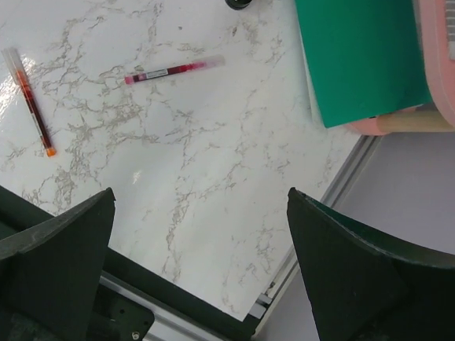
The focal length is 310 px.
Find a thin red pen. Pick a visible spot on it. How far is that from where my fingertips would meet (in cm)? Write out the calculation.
Where the fingertips would meet: pixel (199, 199), depth ≈ 14.9 cm
Thin red pen: pixel (10, 53), depth ≈ 37.6 cm
Forward = object depth - fingertip depth = 37.6 - 14.9 = 22.7 cm
Right of the fingertips ≈ -23.6 cm
Down from the fingertips ≈ -14.7 cm
Straight-line distance = √(forward² + right² + down²) = √(22.7² + (-23.6)² + (-14.7)²) = 35.9 cm
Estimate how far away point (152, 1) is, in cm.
41.8
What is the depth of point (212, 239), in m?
0.468
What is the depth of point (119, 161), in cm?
42.4
